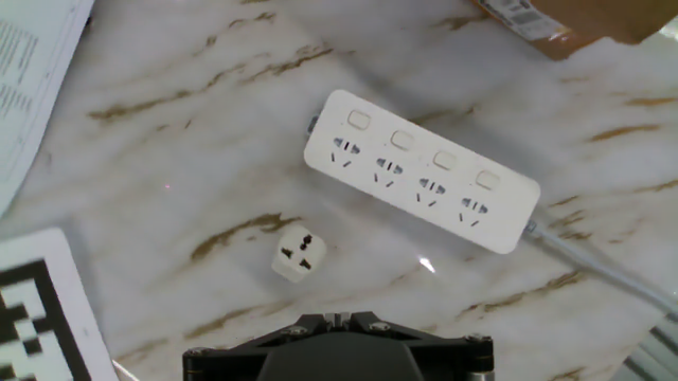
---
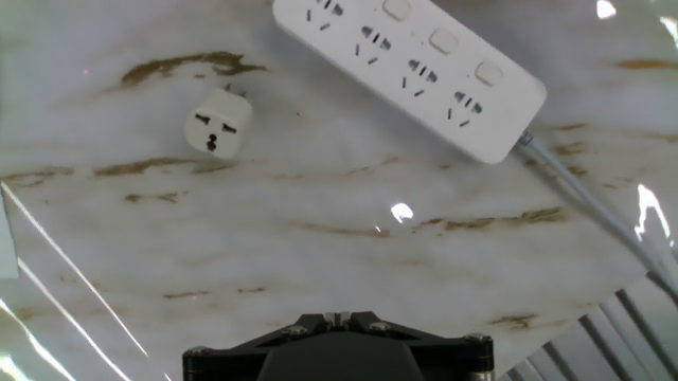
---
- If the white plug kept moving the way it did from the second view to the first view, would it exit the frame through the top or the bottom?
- The bottom
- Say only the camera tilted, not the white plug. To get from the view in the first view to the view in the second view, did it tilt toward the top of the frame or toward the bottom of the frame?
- Toward the bottom of the frame
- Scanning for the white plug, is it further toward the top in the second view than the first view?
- Yes
